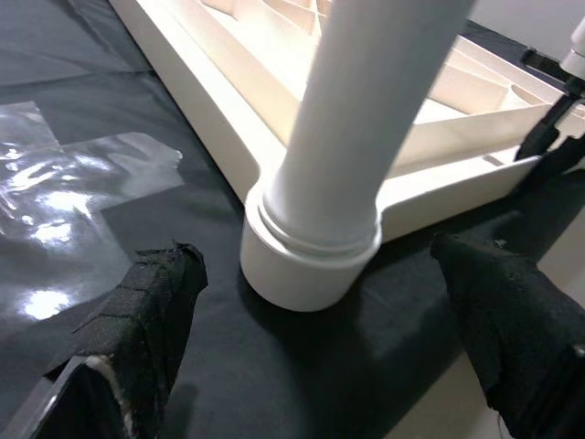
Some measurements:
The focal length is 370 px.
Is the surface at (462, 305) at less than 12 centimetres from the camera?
yes

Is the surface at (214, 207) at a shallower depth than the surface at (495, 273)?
no

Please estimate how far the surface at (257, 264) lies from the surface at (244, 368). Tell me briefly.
Estimated: 3.4 centimetres.

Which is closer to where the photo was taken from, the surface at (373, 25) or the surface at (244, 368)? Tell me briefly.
The surface at (373, 25) is closer to the camera.

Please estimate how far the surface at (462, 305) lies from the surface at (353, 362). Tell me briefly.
It's about 5.9 centimetres.

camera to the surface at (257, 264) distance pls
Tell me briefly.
Close to 12.9 centimetres.

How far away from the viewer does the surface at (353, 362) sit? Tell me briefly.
I'd say 13.4 centimetres.

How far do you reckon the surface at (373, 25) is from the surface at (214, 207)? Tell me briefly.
They're about 11.3 centimetres apart.

